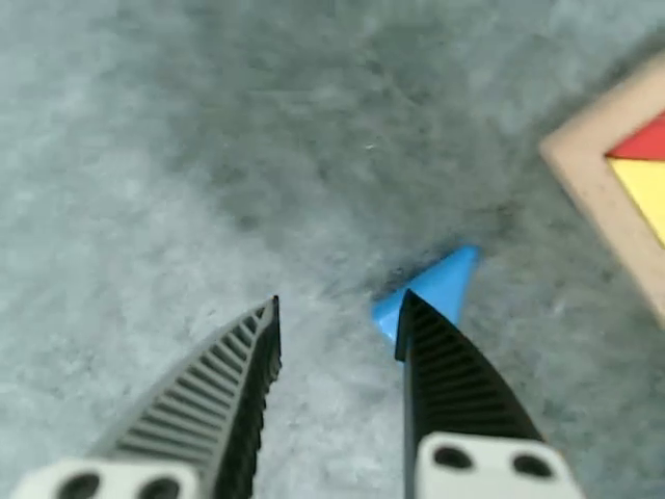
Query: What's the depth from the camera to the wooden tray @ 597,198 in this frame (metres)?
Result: about 0.143m
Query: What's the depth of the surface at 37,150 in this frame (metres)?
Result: about 0.151m
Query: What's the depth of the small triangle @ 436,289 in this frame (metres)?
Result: about 0.156m
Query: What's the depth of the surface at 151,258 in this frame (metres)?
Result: about 0.163m
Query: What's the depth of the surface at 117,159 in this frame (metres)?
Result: about 0.152m
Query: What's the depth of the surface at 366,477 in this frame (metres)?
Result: about 0.187m
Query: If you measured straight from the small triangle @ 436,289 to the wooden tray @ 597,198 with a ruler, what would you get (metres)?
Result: about 0.055m
